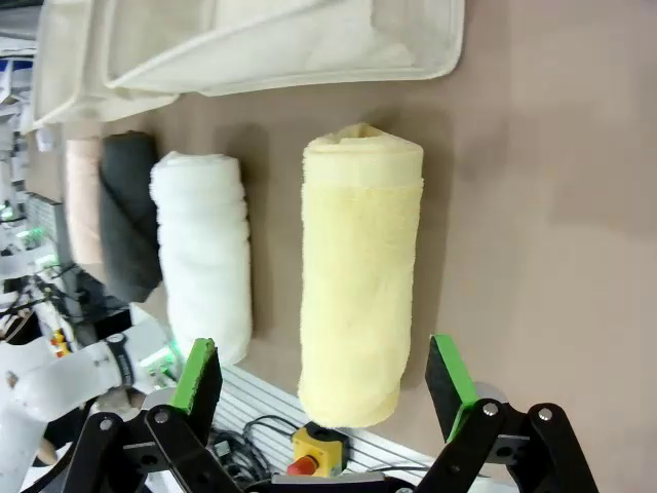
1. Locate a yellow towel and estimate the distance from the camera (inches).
<359, 267>, 9 in
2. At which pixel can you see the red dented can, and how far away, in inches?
This photo doesn't show any red dented can.
